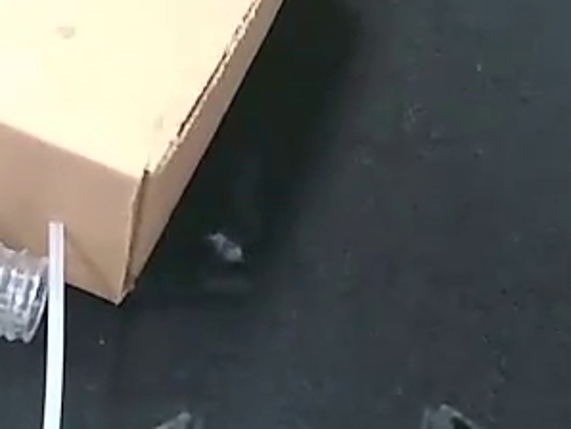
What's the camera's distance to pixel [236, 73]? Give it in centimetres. 21.1 centimeters
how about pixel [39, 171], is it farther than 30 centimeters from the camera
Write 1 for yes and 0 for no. 0
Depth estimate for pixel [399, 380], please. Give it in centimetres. 20.5 centimeters
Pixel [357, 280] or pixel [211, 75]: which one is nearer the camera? pixel [211, 75]
